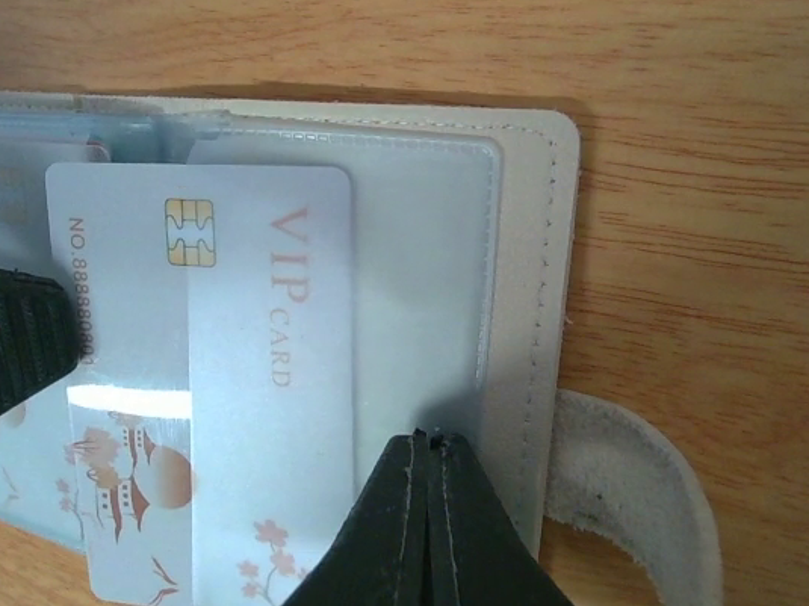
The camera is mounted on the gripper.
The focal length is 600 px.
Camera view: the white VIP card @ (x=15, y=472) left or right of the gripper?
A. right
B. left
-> B
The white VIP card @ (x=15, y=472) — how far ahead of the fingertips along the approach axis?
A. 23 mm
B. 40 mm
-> A
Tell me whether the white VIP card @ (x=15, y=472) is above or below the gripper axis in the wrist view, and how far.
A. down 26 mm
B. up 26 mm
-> A
